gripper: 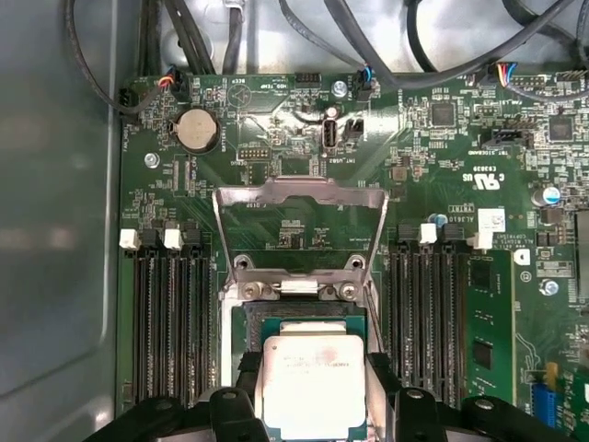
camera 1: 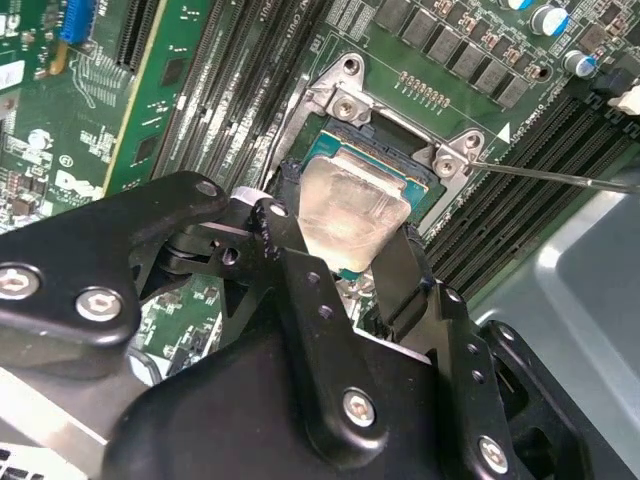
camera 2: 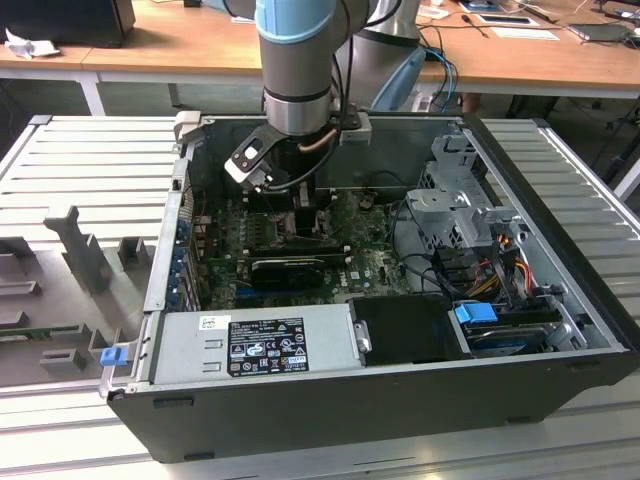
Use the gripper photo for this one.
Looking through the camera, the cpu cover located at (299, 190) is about 17.9 cm away.
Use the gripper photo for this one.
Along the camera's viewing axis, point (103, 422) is 17.3 cm out.
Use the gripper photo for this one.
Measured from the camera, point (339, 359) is 15.6 cm away.
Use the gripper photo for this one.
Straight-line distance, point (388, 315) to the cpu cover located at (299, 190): 7.4 cm.
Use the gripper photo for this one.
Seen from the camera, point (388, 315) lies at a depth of 17.5 cm.
